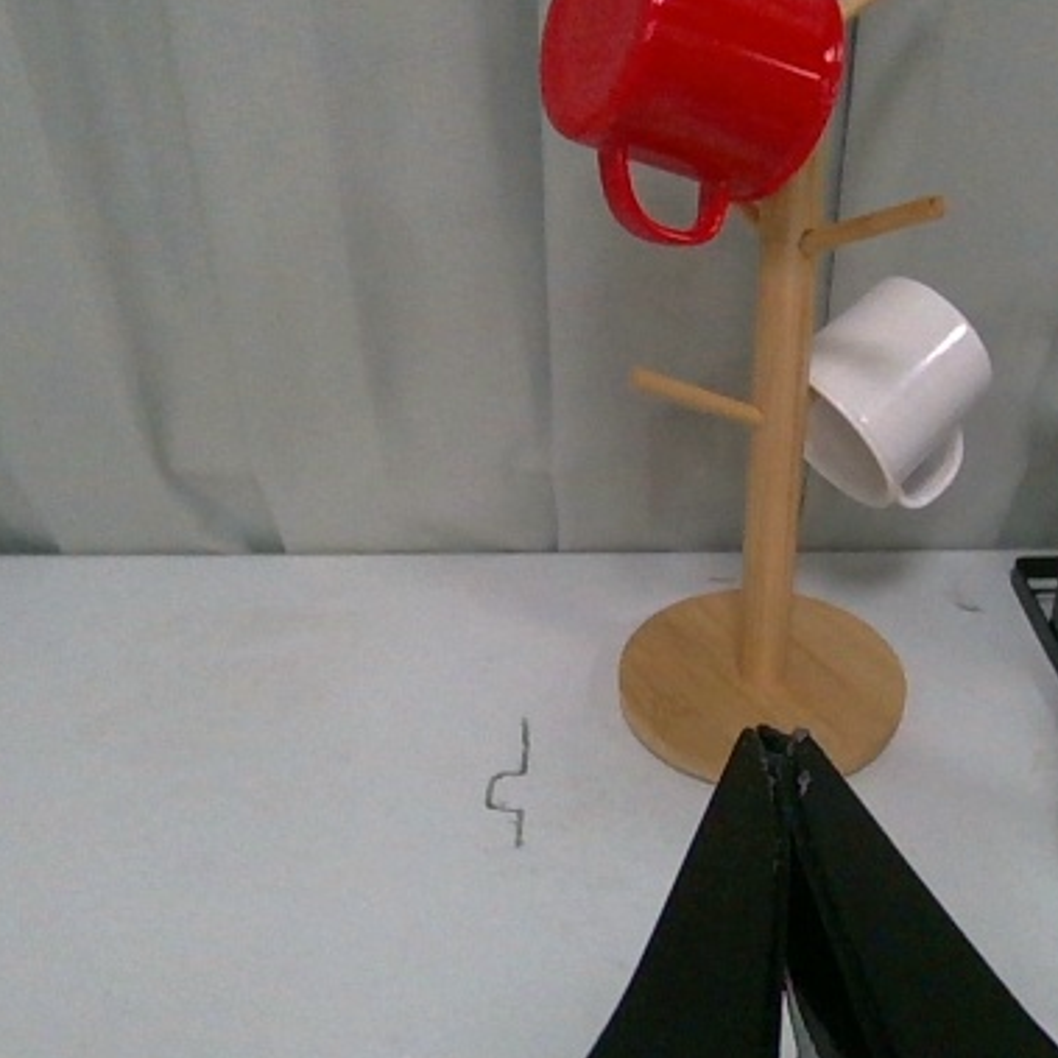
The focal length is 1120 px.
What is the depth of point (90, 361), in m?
0.501
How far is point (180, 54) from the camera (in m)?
0.421
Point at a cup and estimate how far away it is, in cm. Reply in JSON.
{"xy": [693, 54], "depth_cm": 30.6}
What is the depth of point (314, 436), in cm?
53.1
